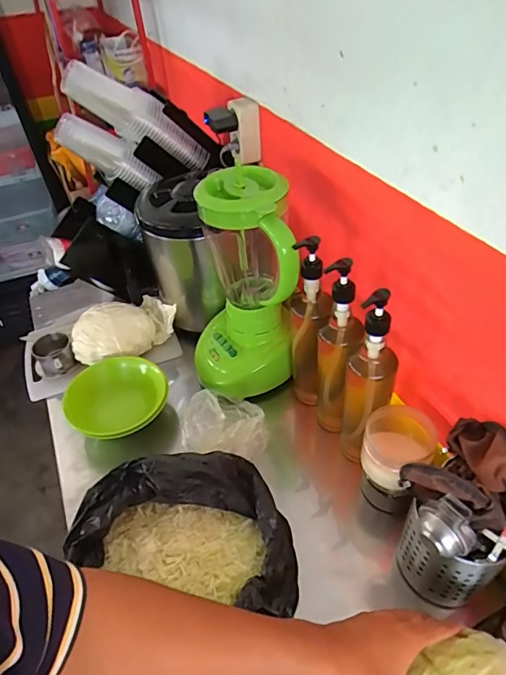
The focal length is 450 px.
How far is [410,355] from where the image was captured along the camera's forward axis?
63.1 centimetres

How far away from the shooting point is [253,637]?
0.36m

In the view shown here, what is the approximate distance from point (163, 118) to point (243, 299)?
0.43 m

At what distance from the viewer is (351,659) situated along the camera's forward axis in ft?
1.29

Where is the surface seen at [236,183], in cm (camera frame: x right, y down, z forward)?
(-2.4, -21.9, 64.5)

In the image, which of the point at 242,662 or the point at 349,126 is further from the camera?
the point at 349,126

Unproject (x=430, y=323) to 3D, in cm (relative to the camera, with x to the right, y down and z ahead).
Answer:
(22.2, -1.8, 56.6)

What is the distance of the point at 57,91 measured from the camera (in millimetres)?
1269

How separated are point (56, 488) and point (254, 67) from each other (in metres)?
1.43

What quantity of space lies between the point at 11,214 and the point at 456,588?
75.16 inches

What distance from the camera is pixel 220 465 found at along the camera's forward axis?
617 mm

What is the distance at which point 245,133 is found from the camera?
83.0 centimetres

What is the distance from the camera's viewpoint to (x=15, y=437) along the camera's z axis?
1699 millimetres

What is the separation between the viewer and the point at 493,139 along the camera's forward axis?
40.2 cm

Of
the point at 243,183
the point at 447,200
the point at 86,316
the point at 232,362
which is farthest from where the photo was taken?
the point at 86,316

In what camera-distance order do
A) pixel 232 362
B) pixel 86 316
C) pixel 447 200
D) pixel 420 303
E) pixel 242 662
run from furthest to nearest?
pixel 86 316 > pixel 232 362 > pixel 420 303 > pixel 447 200 > pixel 242 662

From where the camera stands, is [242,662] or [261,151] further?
[261,151]

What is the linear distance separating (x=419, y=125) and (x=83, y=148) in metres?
0.66

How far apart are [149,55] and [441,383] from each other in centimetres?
134.9

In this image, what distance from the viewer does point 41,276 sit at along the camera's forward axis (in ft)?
4.20

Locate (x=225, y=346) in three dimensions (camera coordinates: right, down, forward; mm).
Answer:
(-50, 15, 817)

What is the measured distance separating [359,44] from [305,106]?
17.1 cm
